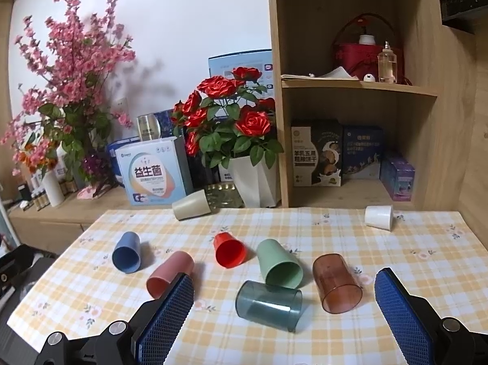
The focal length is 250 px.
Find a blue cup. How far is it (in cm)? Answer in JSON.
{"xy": [127, 259], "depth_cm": 50.9}
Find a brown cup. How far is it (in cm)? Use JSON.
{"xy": [339, 292], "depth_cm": 36.6}
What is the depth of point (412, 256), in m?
0.49
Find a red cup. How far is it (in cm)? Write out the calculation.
Location: (230, 250)
Edge pixels: (215, 251), (245, 248)
Size in pixels = √((245 − 215)² + (251 − 248)²) = 30 px
True size ≈ 6.4 cm
Depth = focal length × true size ÷ size in pixels = 250 × 6.4 ÷ 30 = 53.3 cm
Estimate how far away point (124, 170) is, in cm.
79.0
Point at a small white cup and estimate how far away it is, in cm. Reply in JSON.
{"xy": [377, 216], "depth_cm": 57.8}
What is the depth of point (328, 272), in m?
0.40
